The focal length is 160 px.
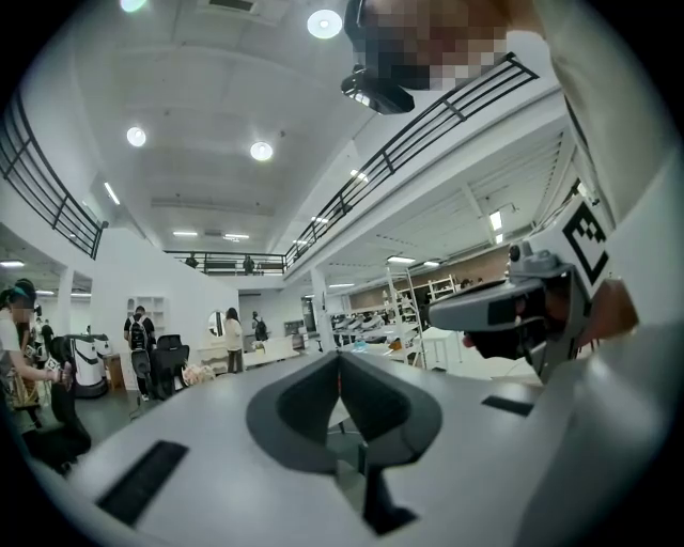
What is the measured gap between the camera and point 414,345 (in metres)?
2.494

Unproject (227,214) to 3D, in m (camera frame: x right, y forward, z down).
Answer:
(-5.008, 5.936, -2.622)

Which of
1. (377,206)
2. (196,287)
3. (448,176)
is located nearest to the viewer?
(448,176)

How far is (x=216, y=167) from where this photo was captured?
383.6 centimetres

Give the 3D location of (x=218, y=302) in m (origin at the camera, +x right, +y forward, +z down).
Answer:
(-2.970, 3.305, 0.696)

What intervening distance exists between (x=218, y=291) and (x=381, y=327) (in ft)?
12.579

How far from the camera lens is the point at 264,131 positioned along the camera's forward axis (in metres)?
3.310

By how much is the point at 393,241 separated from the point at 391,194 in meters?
1.705

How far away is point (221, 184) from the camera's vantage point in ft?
14.895

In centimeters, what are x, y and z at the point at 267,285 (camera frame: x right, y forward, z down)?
(-261.7, 538.5, 41.5)

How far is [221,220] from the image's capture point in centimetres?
616.9

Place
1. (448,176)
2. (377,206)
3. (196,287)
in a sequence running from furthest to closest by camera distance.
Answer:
(196,287) → (377,206) → (448,176)

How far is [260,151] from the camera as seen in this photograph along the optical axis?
297.5 centimetres

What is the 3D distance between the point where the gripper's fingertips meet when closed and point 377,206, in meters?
2.620

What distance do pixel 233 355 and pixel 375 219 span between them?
3.774 m

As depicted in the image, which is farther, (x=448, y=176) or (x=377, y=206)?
(x=377, y=206)

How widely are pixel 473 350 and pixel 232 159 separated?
27.503 feet

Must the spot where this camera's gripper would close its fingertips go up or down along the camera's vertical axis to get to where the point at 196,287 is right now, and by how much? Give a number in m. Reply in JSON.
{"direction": "down", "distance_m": 0.269}

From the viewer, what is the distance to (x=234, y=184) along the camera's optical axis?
4753 millimetres

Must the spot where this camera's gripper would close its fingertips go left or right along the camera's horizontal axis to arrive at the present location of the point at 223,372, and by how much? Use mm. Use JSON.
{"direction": "left", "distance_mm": 2576}

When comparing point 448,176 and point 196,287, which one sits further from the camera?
point 196,287

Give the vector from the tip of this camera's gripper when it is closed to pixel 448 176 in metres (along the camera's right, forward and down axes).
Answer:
(1.267, 1.443, -1.222)

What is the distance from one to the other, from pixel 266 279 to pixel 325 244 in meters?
3.134

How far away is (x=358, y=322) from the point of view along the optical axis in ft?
10.289

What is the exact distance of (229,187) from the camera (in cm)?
478.5

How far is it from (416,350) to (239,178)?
701.7cm
